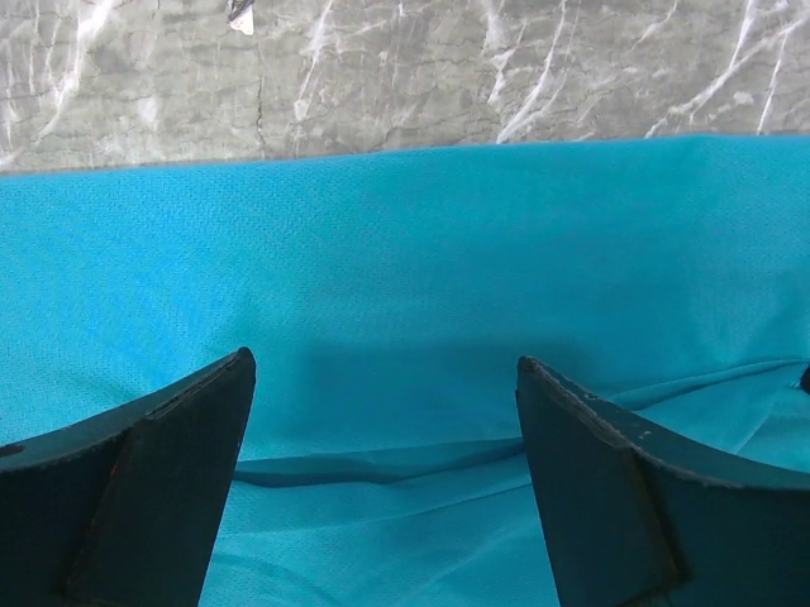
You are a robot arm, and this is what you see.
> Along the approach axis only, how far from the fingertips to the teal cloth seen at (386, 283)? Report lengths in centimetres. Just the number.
4.2
